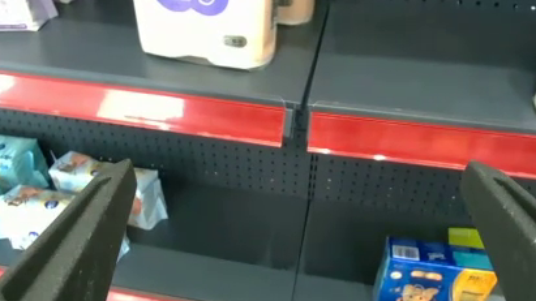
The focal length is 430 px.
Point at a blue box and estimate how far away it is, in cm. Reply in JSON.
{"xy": [433, 283], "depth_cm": 61.8}
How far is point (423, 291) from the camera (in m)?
0.63
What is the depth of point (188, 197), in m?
0.85
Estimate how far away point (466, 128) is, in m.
0.39
